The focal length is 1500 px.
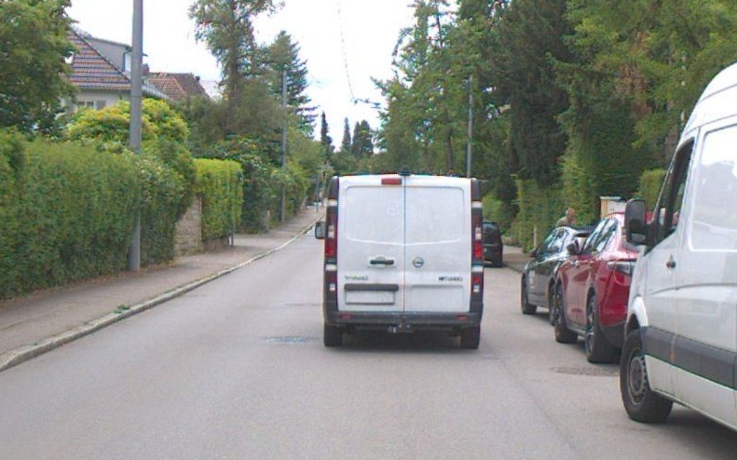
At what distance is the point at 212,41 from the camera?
247 ft

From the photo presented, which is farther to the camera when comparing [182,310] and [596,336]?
[182,310]

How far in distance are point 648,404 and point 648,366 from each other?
0.28 metres

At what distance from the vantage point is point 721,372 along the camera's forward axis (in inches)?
379

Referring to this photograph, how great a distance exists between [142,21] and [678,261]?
2594cm

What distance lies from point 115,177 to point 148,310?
6.47 m

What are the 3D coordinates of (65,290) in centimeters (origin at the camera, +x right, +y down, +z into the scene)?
(-520, 99, 2609)

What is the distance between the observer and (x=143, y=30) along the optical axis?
35.0m

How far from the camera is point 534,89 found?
49.2 m

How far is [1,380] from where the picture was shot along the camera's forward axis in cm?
1447

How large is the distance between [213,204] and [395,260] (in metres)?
36.6

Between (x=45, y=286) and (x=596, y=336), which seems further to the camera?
(x=45, y=286)

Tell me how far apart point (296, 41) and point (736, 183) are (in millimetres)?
71172

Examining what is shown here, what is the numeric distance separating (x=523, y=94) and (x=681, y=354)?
39630mm

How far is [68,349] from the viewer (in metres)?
17.6

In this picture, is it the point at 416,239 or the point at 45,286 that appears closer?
the point at 416,239

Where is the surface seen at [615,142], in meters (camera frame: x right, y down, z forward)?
(6.79, -2.32, 41.13)

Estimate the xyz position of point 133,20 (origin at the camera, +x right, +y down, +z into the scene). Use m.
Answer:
(-5.40, -4.60, 34.79)

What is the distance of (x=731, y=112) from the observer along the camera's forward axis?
382 inches

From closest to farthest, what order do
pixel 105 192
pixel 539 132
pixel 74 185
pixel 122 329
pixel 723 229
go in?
pixel 723 229 → pixel 122 329 → pixel 74 185 → pixel 105 192 → pixel 539 132

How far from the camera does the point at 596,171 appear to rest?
1626 inches

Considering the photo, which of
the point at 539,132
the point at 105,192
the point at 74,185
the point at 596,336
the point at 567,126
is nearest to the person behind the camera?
the point at 596,336

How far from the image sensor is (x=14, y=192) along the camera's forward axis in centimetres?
2195
